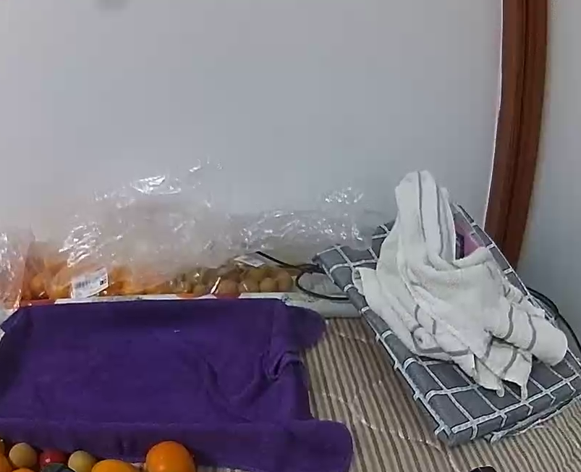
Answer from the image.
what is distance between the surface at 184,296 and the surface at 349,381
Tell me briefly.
They're about 22.7 centimeters apart.
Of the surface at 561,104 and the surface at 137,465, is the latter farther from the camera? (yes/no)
no
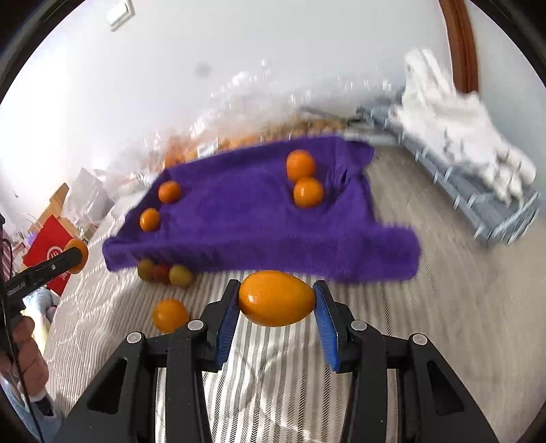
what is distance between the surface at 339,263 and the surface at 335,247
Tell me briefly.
They're about 1.4 centimeters apart.
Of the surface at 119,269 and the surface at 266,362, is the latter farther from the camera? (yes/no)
no
